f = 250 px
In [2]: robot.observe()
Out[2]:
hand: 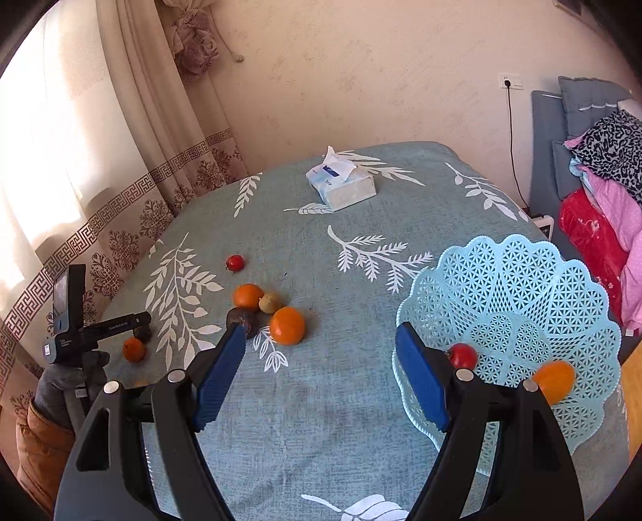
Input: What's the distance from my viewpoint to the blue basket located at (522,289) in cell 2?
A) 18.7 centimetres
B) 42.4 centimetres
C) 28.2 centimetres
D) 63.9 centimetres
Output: A) 18.7 centimetres
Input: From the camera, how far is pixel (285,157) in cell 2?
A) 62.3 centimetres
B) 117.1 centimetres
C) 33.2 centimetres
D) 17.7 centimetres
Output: B) 117.1 centimetres
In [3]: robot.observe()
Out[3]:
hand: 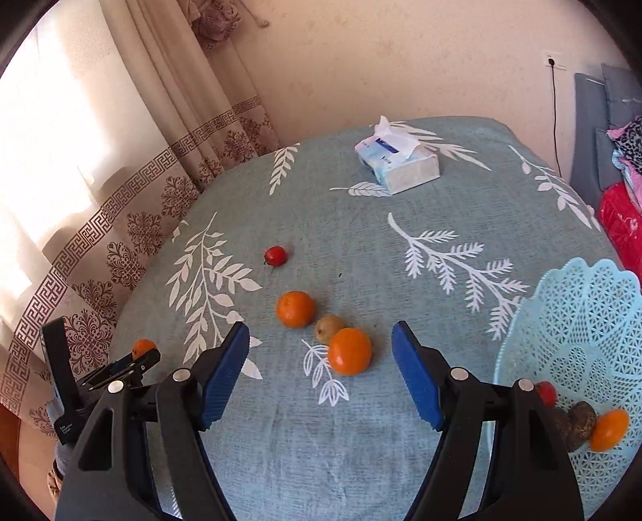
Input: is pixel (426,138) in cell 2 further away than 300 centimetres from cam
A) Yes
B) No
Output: B) No
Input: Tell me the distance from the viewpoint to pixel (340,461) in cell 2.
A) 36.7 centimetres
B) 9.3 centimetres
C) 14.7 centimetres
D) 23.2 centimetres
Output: C) 14.7 centimetres
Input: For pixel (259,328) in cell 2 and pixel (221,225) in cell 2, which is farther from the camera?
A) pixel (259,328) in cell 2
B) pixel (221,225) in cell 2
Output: B) pixel (221,225) in cell 2
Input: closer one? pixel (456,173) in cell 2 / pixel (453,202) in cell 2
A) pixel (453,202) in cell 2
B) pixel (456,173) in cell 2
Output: A) pixel (453,202) in cell 2
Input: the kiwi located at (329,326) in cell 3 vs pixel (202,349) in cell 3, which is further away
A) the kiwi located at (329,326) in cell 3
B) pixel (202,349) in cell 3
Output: B) pixel (202,349) in cell 3
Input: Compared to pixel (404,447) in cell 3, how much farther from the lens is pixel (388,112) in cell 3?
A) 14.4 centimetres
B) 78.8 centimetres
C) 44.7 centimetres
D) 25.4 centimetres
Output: B) 78.8 centimetres
